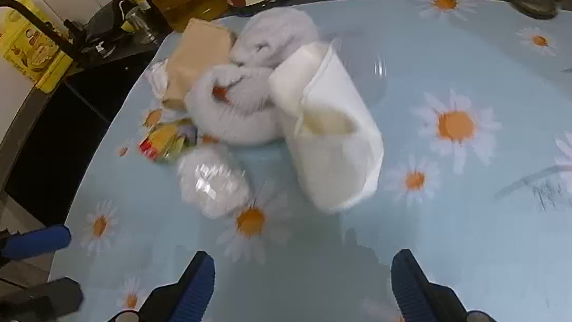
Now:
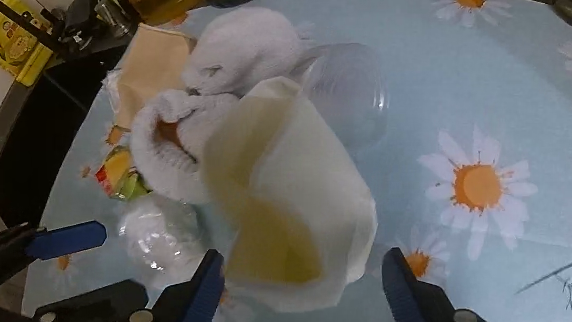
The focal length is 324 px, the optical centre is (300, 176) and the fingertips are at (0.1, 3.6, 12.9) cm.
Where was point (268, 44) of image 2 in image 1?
[298, 31]
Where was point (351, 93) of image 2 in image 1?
[358, 68]
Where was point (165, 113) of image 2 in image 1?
[221, 78]
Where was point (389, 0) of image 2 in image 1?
[382, 7]
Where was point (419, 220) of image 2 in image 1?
[414, 150]
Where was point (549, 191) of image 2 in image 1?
[512, 127]
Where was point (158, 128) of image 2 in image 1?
[213, 91]
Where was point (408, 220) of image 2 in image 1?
[406, 151]
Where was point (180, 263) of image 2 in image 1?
[229, 192]
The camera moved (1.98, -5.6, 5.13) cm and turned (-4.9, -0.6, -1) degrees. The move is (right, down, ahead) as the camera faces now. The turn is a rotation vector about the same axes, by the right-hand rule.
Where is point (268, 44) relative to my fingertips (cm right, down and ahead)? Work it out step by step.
Match in image 1: (298, 31)
Lens distortion: too large to triangulate
Estimated depth ≈ 16.0 cm
Right of the camera ≈ -1.6 cm
Down from the camera ≈ -6.9 cm
Offset = (right, down, depth) − fingertips = (-1.6, -6.9, 16.0) − (0.1, 3.6, 12.9) = (-1.7, -10.5, 3.1) cm
Between the fingers? no
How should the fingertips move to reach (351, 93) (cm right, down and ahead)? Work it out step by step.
Match in image 1: (358, 68)
Lens distortion: too large to triangulate
Estimated depth ≈ 15.4 cm
Right of the camera ≈ 2.5 cm
Down from the camera ≈ -4.1 cm
Offset = (right, down, depth) − fingertips = (2.5, -4.1, 15.4) − (0.1, 3.6, 12.9) = (2.4, -7.7, 2.5) cm
Between the fingers? no
